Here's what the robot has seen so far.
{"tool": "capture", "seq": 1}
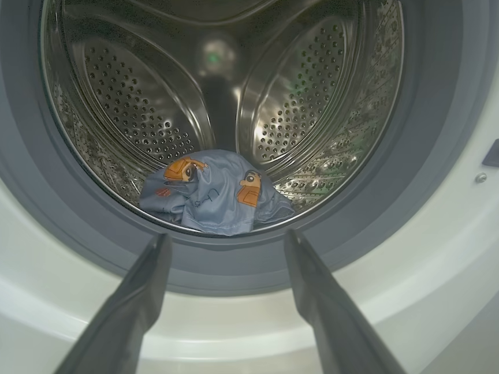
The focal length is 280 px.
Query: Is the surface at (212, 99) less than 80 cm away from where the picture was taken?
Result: Yes
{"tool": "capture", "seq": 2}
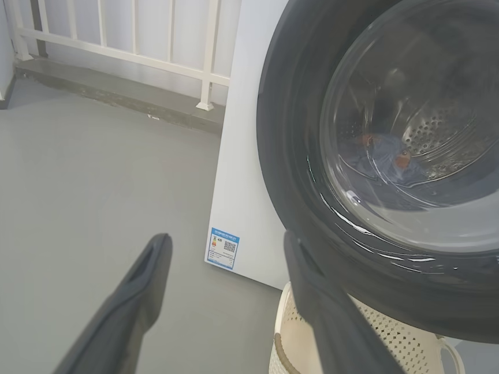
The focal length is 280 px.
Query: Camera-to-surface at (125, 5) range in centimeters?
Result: Approximately 108.4 cm
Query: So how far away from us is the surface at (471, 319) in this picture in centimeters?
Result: Approximately 42.0 cm
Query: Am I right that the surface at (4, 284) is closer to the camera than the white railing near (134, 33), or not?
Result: Yes
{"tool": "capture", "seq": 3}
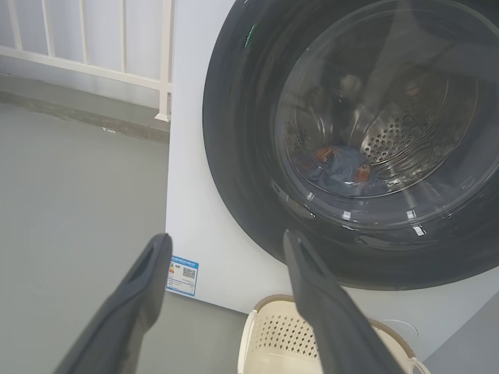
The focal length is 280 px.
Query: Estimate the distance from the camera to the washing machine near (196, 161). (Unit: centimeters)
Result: Approximately 44.0 cm
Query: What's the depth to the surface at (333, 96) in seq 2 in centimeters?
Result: Approximately 43.6 cm
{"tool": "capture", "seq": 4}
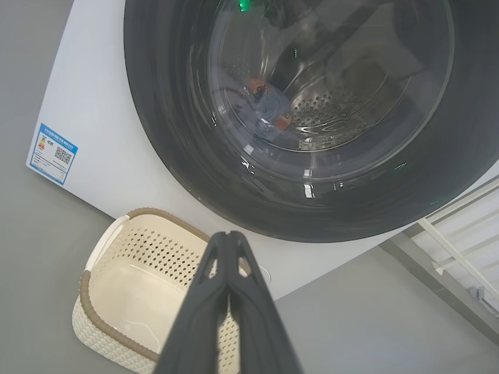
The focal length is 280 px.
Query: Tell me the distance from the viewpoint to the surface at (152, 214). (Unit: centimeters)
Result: Approximately 47.4 cm
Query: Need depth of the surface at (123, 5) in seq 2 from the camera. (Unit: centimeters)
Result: Approximately 108.6 cm
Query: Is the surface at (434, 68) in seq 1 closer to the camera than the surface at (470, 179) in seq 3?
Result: Yes
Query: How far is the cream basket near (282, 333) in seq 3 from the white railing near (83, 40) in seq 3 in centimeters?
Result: Approximately 120.3 cm
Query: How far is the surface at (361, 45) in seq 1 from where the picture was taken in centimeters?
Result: Approximately 45.4 cm
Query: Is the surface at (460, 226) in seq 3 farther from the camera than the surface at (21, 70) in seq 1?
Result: Yes
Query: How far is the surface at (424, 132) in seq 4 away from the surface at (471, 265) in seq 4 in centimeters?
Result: Approximately 161.3 cm
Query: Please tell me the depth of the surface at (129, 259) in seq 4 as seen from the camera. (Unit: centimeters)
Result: Approximately 52.6 cm
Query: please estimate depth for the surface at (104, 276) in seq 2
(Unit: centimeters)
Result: Approximately 60.4 cm
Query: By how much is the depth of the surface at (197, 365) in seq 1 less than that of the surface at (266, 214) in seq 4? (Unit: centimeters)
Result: 14.9 cm
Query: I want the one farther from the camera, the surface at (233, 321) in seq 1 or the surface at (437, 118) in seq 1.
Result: The surface at (233, 321) in seq 1
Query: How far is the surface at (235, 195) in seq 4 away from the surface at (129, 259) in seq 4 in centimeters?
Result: Approximately 26.3 cm
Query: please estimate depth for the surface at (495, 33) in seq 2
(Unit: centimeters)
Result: Approximately 33.9 cm
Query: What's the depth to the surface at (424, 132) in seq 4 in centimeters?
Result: Approximately 36.1 cm
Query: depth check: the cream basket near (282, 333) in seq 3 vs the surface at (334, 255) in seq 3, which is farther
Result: The cream basket near (282, 333) in seq 3
